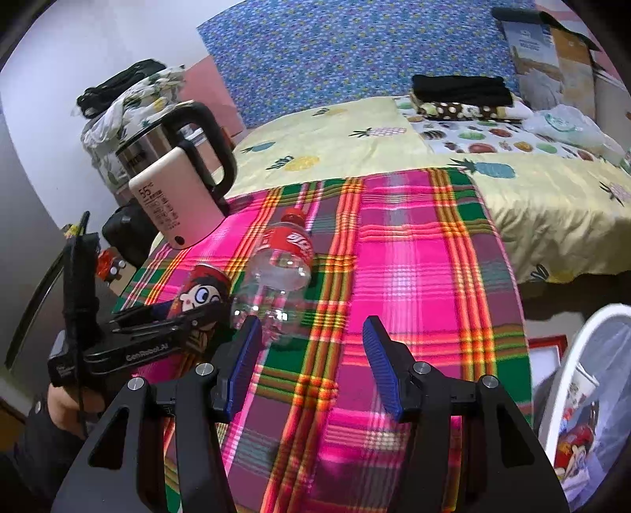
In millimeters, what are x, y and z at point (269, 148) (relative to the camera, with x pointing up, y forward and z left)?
(456, 897, 155)

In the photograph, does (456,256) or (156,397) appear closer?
(156,397)

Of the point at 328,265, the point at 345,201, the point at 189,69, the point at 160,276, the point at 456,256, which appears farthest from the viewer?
the point at 189,69

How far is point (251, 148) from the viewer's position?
993mm

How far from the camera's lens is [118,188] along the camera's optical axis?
0.89m

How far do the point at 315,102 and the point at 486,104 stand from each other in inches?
34.20

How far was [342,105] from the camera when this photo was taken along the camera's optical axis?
3.455 ft

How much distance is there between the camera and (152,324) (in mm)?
150

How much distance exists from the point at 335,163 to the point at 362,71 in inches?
30.96

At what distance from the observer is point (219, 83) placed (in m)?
1.08

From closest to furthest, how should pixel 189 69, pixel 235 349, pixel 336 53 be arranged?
pixel 235 349 < pixel 336 53 < pixel 189 69

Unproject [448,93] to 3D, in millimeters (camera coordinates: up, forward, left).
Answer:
(635, 636, -530)

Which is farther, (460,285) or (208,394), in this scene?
(460,285)

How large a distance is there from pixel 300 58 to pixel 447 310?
4.379 ft

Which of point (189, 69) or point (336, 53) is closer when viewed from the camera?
point (336, 53)

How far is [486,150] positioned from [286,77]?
1.07 metres

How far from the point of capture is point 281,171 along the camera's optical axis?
67.7 centimetres

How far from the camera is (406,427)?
128 millimetres

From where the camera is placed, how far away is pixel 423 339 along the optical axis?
169mm

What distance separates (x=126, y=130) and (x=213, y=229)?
2.580 ft

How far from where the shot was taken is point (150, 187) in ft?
1.00

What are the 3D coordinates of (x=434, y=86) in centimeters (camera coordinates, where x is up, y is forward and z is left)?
(67.0, 65.5, -48.3)

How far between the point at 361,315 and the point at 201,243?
0.30 meters
